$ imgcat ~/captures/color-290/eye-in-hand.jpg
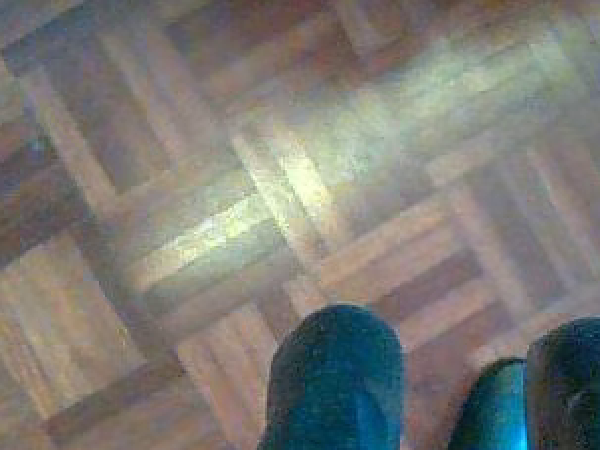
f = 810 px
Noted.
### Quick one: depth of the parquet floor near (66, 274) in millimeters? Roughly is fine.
680 millimeters

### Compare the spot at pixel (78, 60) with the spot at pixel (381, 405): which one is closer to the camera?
the spot at pixel (381, 405)

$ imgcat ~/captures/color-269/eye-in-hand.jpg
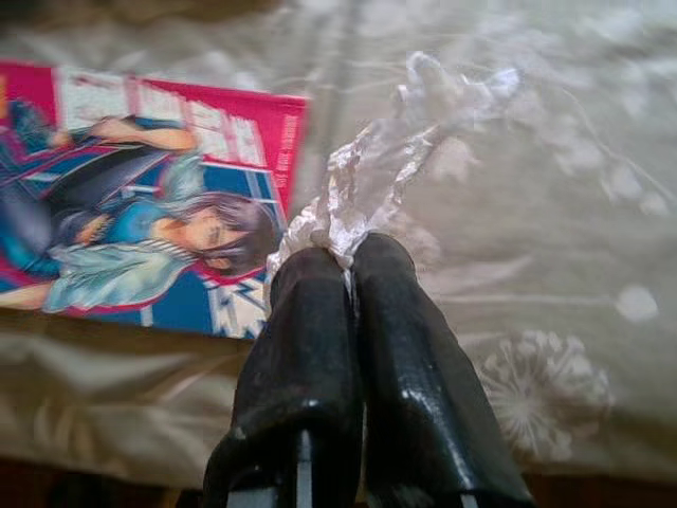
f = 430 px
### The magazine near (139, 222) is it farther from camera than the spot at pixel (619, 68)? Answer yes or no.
no

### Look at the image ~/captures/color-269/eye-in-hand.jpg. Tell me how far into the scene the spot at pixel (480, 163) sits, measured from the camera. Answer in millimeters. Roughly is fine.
274 millimeters

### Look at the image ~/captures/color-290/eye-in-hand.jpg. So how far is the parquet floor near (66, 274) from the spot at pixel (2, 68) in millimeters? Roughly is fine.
176 millimeters

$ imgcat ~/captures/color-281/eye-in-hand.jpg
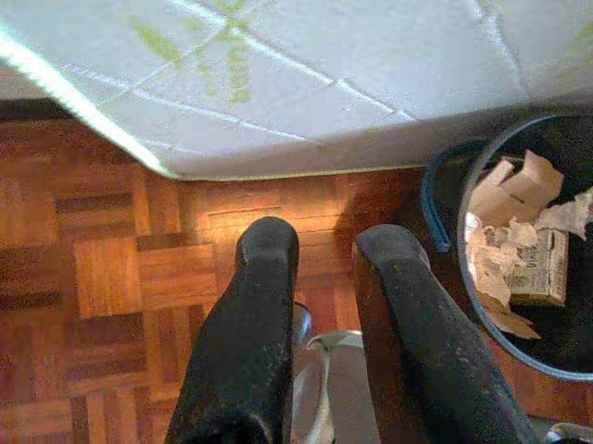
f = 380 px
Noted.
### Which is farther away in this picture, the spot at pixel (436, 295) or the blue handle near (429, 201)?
the blue handle near (429, 201)

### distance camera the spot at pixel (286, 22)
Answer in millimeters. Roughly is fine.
200 millimeters

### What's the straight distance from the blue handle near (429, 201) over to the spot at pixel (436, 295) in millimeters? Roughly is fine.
409 millimeters

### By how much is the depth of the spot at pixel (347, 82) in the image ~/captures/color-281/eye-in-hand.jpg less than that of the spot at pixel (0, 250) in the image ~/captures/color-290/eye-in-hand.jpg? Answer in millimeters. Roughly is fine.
401 millimeters

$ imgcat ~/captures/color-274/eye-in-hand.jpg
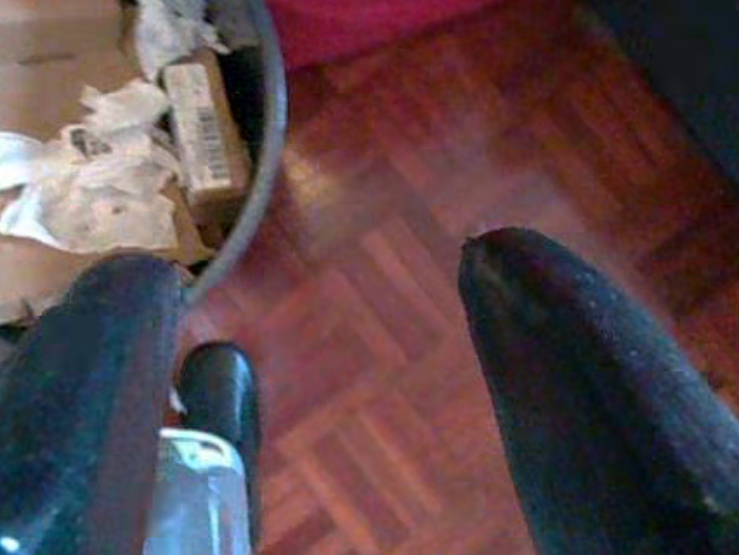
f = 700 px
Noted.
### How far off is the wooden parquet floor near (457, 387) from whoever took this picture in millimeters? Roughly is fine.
664 millimeters

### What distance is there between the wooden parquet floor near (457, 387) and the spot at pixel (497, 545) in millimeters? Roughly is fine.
146 millimeters

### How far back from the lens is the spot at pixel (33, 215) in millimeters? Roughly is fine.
452 millimeters

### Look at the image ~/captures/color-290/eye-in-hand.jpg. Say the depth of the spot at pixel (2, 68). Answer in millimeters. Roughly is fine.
706 millimeters

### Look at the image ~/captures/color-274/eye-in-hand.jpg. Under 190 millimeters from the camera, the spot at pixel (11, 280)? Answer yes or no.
no

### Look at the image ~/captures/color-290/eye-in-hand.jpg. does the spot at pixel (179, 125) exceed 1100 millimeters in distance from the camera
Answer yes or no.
no

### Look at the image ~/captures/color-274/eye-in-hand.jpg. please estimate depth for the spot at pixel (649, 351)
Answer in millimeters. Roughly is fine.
70 millimeters

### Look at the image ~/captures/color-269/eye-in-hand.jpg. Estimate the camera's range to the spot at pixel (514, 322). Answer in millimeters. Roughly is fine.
254 millimeters

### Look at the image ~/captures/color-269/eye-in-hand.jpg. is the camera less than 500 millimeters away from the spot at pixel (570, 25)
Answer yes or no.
yes

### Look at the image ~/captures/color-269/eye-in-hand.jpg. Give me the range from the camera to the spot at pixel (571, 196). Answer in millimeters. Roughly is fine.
272 millimeters

